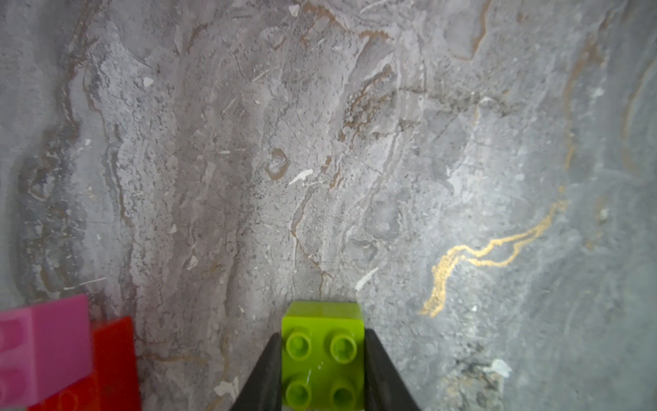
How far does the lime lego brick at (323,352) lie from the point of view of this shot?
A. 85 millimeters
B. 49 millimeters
A. 85 millimeters

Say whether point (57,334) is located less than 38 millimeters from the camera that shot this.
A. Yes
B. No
B. No

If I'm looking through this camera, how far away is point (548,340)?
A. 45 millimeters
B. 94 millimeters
B. 94 millimeters

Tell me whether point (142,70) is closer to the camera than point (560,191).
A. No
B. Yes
A. No

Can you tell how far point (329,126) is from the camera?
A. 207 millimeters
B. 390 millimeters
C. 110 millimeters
C. 110 millimeters

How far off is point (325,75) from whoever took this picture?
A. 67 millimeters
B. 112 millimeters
B. 112 millimeters

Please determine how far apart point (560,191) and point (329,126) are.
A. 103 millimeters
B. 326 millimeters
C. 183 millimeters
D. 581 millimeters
A. 103 millimeters

